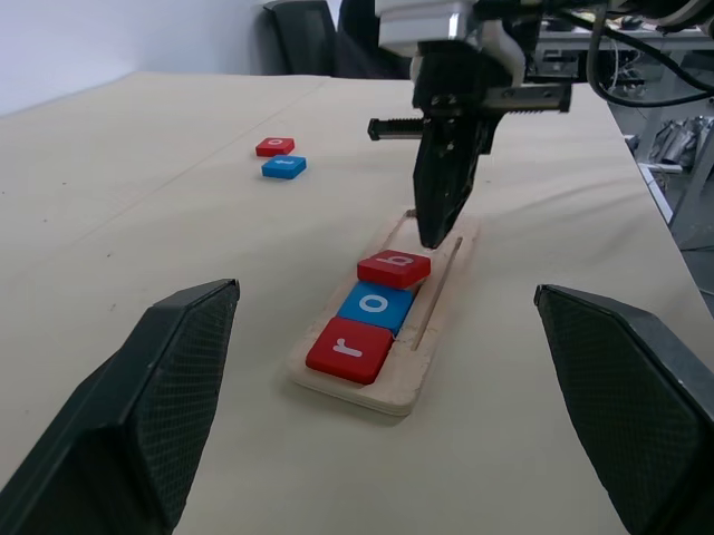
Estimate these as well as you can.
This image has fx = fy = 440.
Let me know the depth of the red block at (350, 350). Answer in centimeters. 18.9 cm
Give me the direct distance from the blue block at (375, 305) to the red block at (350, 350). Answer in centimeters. 3.4 cm
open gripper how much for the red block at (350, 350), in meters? 0.031 m
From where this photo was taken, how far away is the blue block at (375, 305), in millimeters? 215 mm
